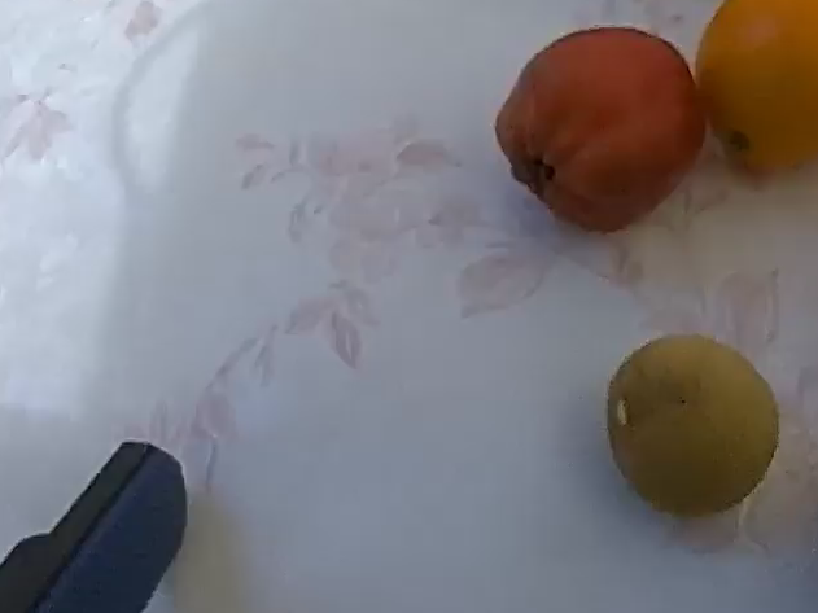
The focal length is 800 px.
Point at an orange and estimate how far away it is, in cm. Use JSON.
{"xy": [788, 66], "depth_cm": 12.4}
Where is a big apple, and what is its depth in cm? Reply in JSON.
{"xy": [600, 128], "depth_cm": 11.6}
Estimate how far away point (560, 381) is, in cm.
12.1
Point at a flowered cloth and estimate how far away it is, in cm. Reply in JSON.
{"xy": [237, 70], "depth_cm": 15.3}
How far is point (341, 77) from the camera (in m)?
0.152
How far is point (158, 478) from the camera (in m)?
0.098
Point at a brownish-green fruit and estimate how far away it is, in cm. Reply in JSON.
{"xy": [694, 427], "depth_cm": 9.9}
